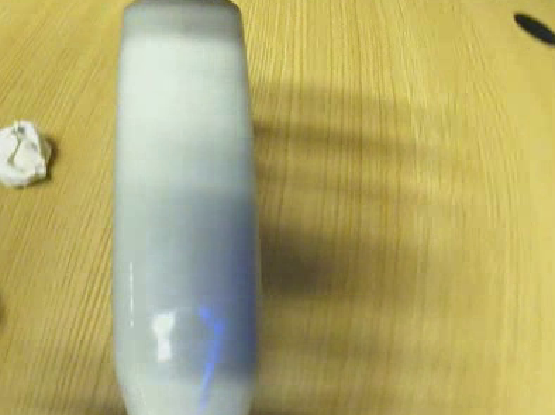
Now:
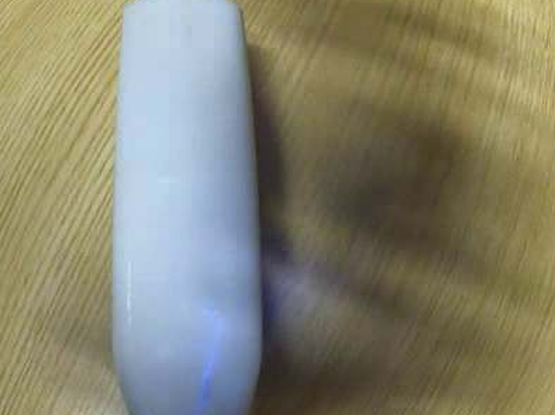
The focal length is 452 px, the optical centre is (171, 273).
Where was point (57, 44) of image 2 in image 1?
hidden
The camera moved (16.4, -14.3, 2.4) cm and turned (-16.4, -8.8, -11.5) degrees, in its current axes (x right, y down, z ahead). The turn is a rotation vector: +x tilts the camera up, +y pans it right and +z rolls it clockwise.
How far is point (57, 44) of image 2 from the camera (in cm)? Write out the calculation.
Same point in image 1: hidden, so can't triangulate
Depth: about 16.4 cm
